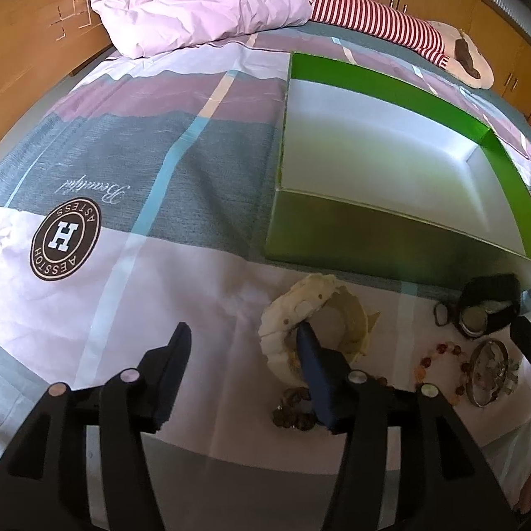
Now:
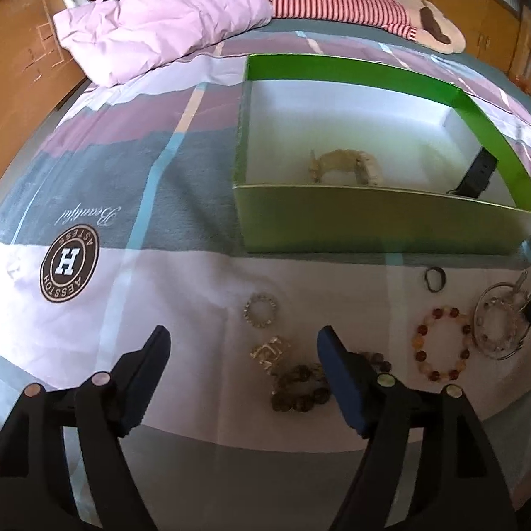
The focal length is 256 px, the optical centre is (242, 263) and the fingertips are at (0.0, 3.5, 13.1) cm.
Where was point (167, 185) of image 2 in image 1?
[184, 170]
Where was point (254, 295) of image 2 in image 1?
[267, 305]
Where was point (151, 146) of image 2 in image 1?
[171, 126]
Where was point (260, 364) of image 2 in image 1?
[265, 377]
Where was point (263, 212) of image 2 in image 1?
[295, 220]
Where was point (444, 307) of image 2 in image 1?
[449, 344]
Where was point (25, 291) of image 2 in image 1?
[13, 261]
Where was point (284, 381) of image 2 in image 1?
[294, 397]
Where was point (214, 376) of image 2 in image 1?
[214, 384]
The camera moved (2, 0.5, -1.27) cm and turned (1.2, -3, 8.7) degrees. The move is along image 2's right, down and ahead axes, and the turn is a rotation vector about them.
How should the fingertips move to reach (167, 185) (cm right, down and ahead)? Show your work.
Match in image 1: (184, 170)
Lens distortion: small
Corrected for the turn = (184, 170) rotated by (-1.2, 3, -8.7) degrees = (186, 186)
Shift in x = 186 - 167 = 19 px
Pixels from centre = 186 - 242 = -56 px
Depth = (focal length * move right - pixels from centre * move ahead) / shift = (256 * 2 - (-56) * (-1.27)) / 19 = (512 - 71.12) / 19 = 440.88 / 19 = 23.2 cm
Right of the camera ~ -7.3 cm
Down from the camera ~ -7.6 cm
Offset = (right, down, depth) - fingertips = (-7.3, -7.6, 23.2) - (0.0, 3.5, 13.1) = (-7.3, -11.1, 10.1) cm
Is that point where the fingertips would close? no
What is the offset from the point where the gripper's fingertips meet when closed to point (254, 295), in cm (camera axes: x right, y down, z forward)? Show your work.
Match in image 1: (267, 305)
Lens distortion: small
Corrected for the turn = (267, 305) rotated by (-1.2, 3, -8.7) degrees = (287, 305)
Shift in x = 287 - 254 = 33 px
Pixels from centre = 287 - 242 = 45 px
Depth = (focal length * move right - pixels from centre * move ahead) / shift = (256 * 2 - 45 * (-1.27)) / 33 = (512 - (-57.15)) / 33 = 569.15 / 33 = 17.2 cm
Right of the camera = (x - centre x) * depth / focal length = (254 - 242) * 17.2 / 256 = 0.8 cm
Down from the camera = (y - centre y) * depth / focal length = (295 - 263) * 17.2 / 256 = 2.1 cm
Offset = (right, down, depth) - fingertips = (0.8, 2.1, 17.2) - (0.0, 3.5, 13.1) = (0.8, -1.4, 4.1) cm
Is that point where the fingertips would close? no
